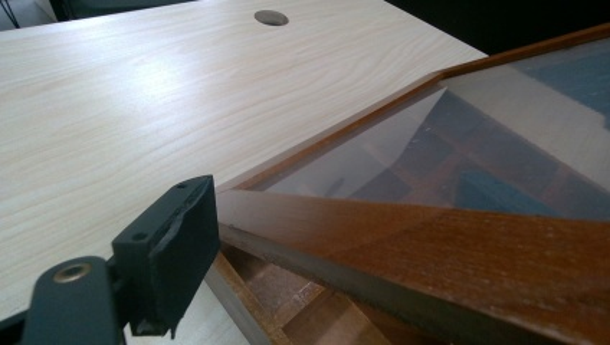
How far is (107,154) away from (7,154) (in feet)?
0.21

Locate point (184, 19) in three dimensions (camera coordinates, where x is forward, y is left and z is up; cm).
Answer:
(40.1, 15.6, 19.8)

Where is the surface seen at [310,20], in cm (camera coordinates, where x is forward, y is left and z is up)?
(46.2, -0.7, 22.6)

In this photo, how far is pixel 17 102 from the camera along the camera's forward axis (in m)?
0.26

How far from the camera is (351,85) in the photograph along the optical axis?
367 mm

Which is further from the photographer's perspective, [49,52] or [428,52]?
[428,52]

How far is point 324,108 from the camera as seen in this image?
1.078 ft

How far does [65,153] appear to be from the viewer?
23.7 cm

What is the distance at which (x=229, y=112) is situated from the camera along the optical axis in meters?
0.30

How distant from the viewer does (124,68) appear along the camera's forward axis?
0.32 m

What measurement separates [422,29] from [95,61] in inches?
18.57

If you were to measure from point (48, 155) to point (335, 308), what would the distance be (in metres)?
0.24

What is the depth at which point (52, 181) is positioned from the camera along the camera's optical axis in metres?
0.22

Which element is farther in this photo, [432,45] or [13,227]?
[432,45]

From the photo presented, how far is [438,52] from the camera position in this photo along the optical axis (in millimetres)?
469

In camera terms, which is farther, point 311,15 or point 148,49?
point 311,15

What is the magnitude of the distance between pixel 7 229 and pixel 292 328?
0.616 ft
